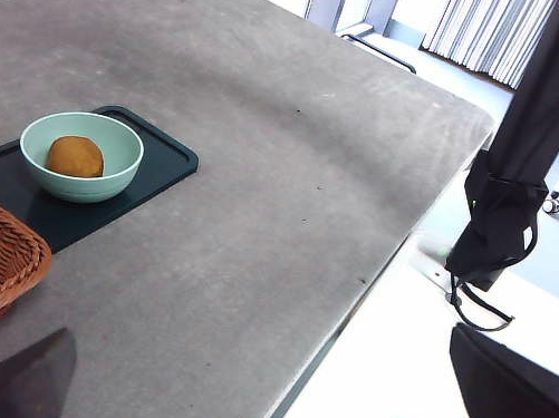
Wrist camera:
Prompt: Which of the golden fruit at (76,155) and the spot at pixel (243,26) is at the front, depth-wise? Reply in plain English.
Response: In the comparison between the golden fruit at (76,155) and the spot at pixel (243,26), the closer to the camera is the golden fruit at (76,155).

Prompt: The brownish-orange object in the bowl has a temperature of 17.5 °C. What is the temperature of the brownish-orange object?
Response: Its temperature is 17.5 °C.

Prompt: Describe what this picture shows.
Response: A grey tabletop holds a dark tray with a pale green bowl containing a brownish-orange object, next to part of a woven basket, with a black robot arm or stand at the right.

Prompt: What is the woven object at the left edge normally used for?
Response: A woven basket is normally used for holding or carrying things.

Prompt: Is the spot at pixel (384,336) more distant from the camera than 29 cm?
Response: Yes

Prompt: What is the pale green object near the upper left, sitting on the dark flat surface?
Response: A bowl

